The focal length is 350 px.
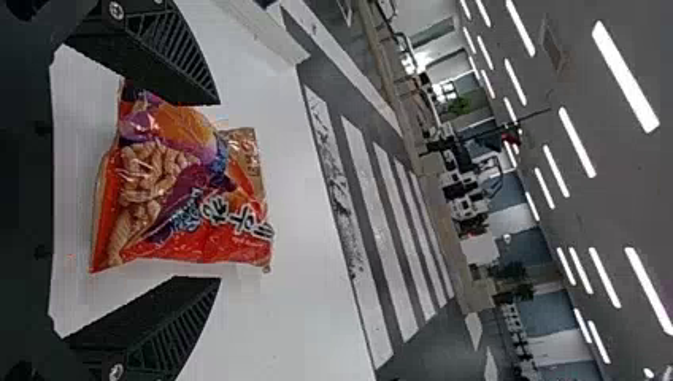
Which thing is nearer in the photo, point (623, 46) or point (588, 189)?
point (623, 46)

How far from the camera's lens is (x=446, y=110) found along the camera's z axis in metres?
13.666

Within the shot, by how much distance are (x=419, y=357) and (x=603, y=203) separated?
4.374m

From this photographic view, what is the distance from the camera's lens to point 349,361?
53.9cm

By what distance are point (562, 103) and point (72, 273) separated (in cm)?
676.9

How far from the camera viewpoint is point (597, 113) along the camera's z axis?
4.455 metres

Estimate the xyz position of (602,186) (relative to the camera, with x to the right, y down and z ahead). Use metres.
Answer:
(3.986, -0.038, 5.231)

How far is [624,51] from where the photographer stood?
3328 millimetres

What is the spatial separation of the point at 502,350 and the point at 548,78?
7488 mm

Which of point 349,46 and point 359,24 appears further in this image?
point 359,24

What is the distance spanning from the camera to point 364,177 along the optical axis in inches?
140.45

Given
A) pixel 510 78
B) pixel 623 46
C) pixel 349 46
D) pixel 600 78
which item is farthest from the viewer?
pixel 510 78

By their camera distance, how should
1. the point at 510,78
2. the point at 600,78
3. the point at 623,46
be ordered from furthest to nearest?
the point at 510,78, the point at 600,78, the point at 623,46

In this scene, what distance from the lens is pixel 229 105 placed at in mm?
490

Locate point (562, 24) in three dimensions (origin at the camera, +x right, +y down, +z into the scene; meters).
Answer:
(2.916, -2.174, 4.512)

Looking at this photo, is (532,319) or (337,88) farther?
(532,319)

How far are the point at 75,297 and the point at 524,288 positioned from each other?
1459.9cm

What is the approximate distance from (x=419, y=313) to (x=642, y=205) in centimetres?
307.4

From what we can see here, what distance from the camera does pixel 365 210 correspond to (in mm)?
3241

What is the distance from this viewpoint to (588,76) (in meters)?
4.338

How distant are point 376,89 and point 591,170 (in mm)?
3673

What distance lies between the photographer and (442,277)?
5395 millimetres

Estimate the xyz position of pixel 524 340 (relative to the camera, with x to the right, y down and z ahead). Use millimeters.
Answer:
(6489, 5391, 12153)
